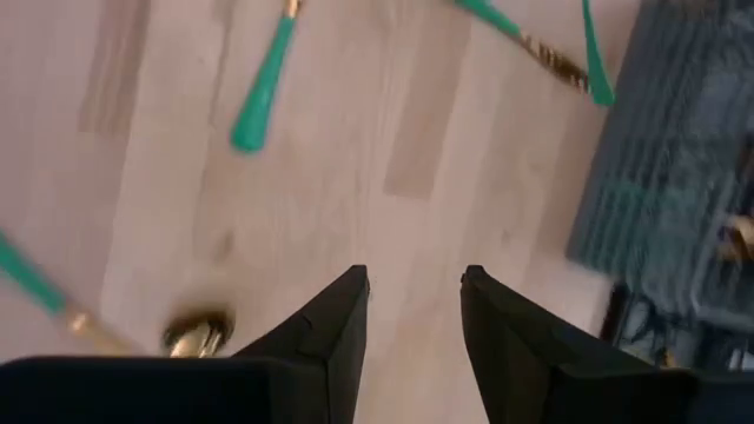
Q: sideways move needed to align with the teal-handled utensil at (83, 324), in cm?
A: 20.4 left
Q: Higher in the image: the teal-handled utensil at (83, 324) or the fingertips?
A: the fingertips
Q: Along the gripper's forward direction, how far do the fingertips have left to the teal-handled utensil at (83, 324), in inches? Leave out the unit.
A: 4.2
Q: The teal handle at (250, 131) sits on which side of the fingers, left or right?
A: left
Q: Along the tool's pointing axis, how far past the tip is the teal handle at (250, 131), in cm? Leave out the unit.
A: 17.3
